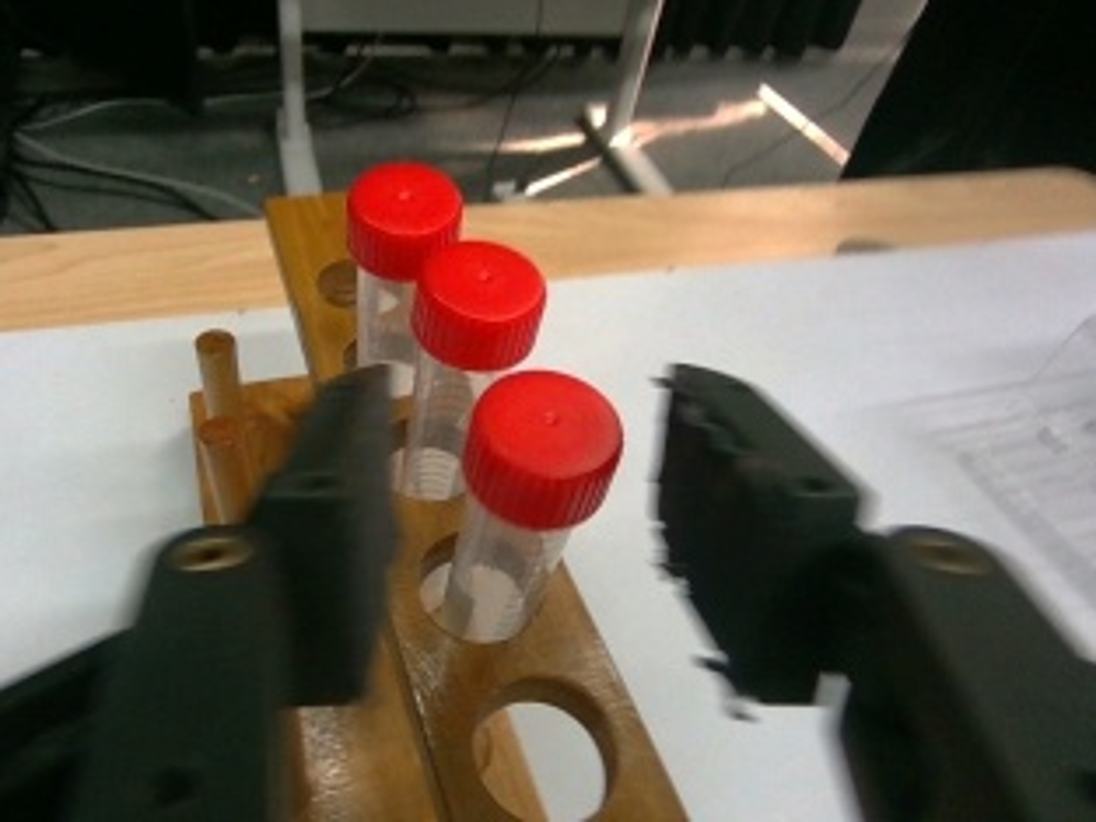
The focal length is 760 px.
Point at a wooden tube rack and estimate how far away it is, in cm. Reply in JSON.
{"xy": [393, 760], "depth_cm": 18.0}
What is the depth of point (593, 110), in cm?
187.1
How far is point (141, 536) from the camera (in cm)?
23.4
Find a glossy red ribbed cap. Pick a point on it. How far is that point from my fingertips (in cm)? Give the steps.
Where the fingertips would meet: pixel (523, 454), depth: about 11.4 cm
Glossy red ribbed cap: pixel (544, 445), depth: about 8.2 cm
Ahead = object depth - fingertip depth = 8.2 - 11.4 = -3.2 cm
Right of the fingertips: about 0.0 cm
Down from the fingertips: about -0.3 cm
Straight-line distance = sqrt(ahead^2 + right^2 + down^2) = sqrt((-3.2)^2 + 0.0^2 + (-0.3)^2) = 3.2 cm
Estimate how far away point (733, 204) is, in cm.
46.0
